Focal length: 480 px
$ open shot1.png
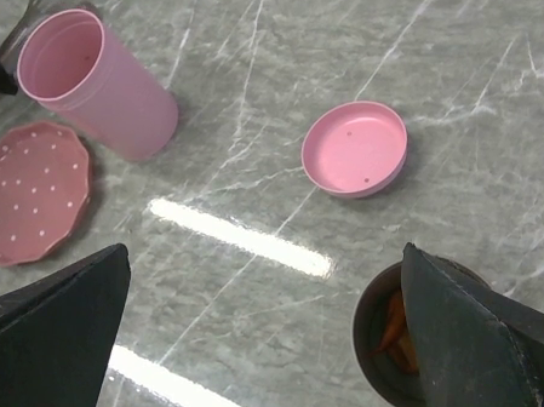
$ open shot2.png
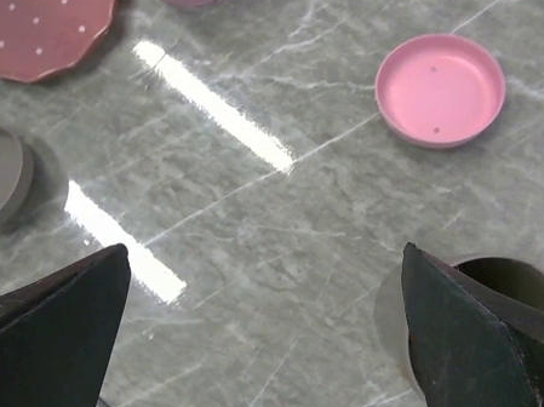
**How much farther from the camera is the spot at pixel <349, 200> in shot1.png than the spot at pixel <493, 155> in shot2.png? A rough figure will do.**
3 in

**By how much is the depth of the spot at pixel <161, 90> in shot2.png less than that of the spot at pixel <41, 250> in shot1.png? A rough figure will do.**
4 in

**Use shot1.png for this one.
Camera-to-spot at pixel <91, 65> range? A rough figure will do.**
22 in

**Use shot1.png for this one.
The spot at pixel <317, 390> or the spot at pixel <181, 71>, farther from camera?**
the spot at pixel <181, 71>

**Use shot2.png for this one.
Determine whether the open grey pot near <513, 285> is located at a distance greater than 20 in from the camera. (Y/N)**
N

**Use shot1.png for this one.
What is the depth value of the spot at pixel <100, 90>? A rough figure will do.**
19 in

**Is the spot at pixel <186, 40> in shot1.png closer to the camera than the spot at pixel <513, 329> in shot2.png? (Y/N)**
N

